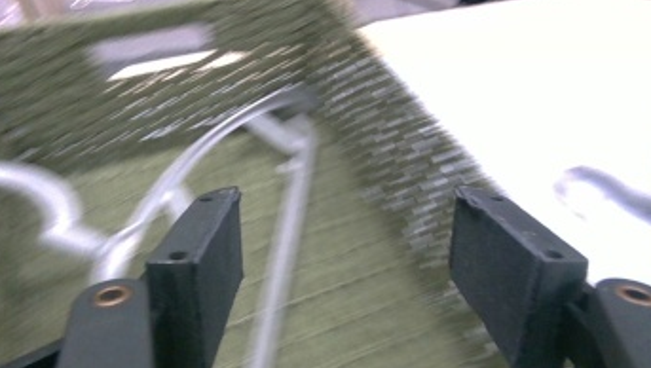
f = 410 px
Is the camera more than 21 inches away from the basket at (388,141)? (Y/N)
N
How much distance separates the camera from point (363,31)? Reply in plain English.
Approximately 10.8 inches.
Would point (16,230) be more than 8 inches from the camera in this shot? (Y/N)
Y
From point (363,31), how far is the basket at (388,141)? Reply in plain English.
Around 3.0 inches, point to point.
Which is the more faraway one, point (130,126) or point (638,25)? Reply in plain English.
Point (638,25) is further.
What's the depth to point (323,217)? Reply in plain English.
It's about 12.3 inches away.
